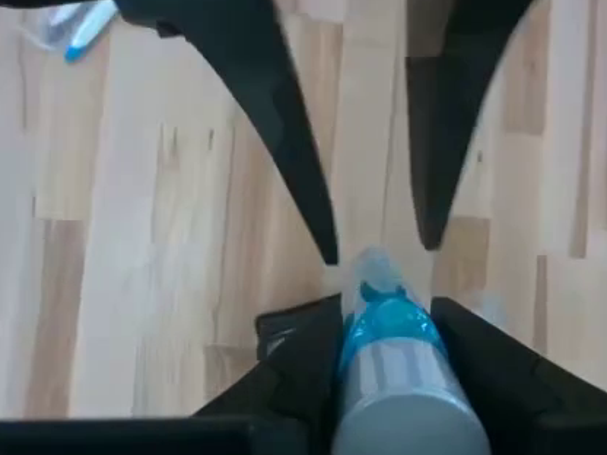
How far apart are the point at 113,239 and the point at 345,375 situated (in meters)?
0.320

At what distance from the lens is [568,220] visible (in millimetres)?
378

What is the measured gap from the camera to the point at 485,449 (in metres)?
0.063

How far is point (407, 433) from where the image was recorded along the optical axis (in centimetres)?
6.3

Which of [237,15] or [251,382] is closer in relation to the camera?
[251,382]

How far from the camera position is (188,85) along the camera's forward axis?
0.369 m

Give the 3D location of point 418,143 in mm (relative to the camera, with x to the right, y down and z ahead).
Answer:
(30, -22, 120)

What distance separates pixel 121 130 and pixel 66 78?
5.6 cm

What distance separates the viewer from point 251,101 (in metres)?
0.107

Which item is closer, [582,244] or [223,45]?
[223,45]

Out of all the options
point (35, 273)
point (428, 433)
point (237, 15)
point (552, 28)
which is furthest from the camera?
point (552, 28)

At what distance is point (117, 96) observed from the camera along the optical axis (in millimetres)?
366

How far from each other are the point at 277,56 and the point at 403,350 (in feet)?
0.215

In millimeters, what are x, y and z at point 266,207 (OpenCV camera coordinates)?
(-27, -15, 367)

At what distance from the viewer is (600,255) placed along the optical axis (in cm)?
37.8

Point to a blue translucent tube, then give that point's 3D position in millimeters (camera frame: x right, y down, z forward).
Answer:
[385,358], at (13, 20, 73)

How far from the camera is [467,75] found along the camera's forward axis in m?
0.104

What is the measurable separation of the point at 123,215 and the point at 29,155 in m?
0.079
